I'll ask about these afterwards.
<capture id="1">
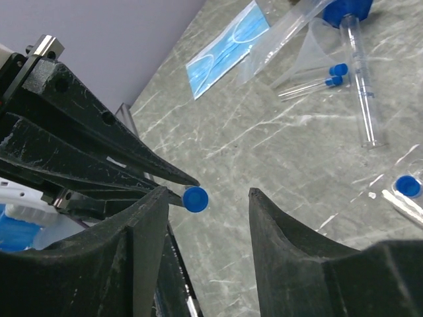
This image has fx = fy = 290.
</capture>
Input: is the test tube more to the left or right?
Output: right
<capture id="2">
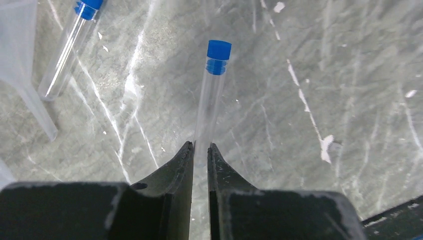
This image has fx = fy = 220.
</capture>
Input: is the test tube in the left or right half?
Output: left
